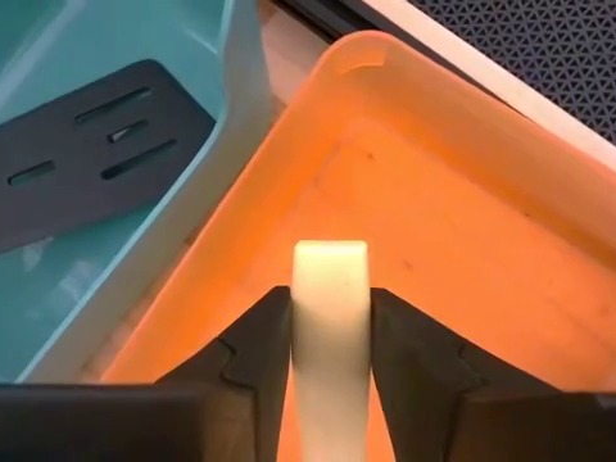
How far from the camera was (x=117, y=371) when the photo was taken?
0.163 meters

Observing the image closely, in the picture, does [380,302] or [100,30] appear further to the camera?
[100,30]

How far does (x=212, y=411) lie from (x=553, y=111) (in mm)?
202

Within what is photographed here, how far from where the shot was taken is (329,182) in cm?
21.2

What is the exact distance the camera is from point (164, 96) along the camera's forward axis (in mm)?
220

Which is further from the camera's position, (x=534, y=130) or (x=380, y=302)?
(x=534, y=130)

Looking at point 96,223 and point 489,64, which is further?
point 96,223

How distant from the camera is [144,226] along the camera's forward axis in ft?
0.484

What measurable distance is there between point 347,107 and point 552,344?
14.7cm

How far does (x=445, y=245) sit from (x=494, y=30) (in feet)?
0.894

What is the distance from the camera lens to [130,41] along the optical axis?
230 mm

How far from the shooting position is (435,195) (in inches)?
8.06

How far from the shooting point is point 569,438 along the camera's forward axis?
39 millimetres

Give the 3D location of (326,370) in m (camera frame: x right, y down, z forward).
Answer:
(0.004, 0.033, 0.100)

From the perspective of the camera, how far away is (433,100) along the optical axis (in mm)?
167

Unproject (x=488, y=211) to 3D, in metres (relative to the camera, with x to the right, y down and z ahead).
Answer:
(0.086, -0.009, 0.201)

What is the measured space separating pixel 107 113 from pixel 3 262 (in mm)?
108

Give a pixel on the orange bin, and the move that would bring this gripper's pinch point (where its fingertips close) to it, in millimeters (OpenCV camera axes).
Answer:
(506,244), offset (86, -13, 90)
